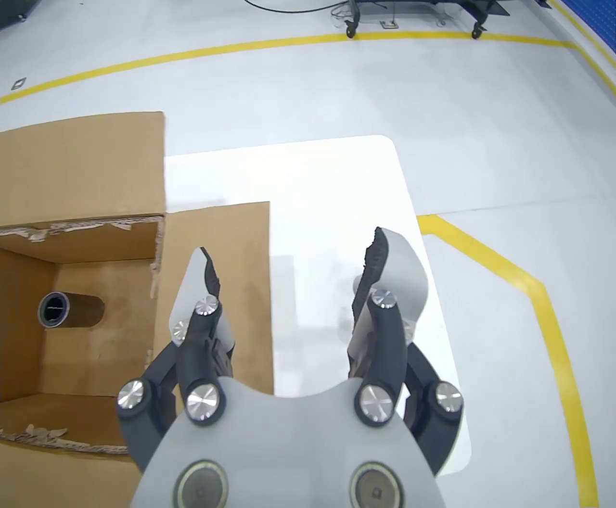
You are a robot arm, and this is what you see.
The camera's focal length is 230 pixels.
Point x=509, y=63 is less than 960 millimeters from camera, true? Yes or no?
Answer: No.
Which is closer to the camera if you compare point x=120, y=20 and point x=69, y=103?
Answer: Should be point x=69, y=103.
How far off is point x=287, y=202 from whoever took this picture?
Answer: It's about 436 millimeters away.
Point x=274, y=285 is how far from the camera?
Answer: The depth is 390 millimeters.
